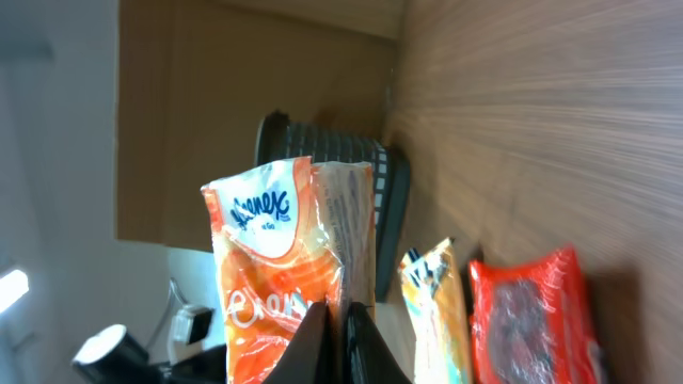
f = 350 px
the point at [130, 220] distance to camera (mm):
1006
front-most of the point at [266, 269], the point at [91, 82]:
point at [266, 269]
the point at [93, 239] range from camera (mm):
2411
